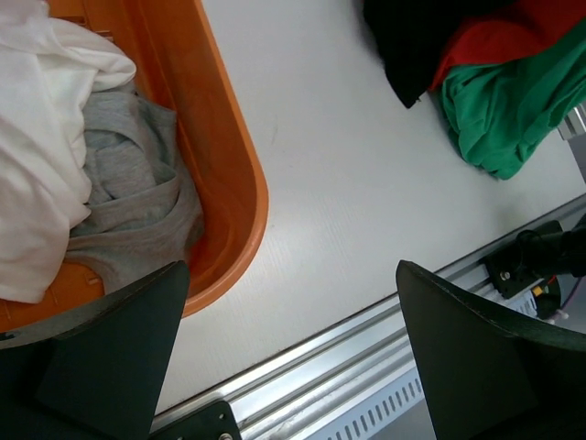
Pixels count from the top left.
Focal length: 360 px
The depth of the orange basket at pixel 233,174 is 10in.
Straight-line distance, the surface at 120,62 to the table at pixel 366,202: 12in.
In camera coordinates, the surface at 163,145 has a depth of 13in.
